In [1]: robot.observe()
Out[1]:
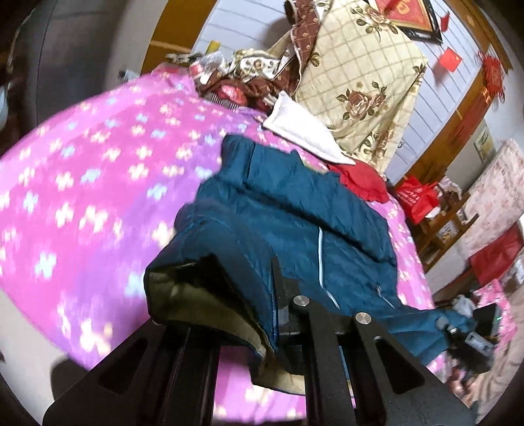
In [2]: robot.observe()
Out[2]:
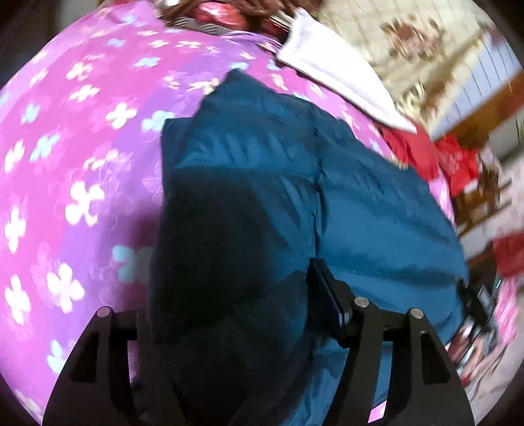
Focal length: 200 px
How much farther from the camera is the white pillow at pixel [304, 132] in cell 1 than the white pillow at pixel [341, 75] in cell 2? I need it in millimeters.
424 millimeters
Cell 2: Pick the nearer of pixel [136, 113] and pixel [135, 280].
pixel [135, 280]
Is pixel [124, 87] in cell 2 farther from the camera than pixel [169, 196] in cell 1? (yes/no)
no
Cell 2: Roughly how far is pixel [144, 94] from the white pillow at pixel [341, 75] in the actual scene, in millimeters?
approximately 413 millimeters
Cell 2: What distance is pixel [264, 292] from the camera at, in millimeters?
approximately 79 millimeters
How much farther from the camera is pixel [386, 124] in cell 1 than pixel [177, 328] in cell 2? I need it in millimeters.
869 millimeters
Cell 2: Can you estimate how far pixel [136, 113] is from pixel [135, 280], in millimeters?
approximately 165 millimeters
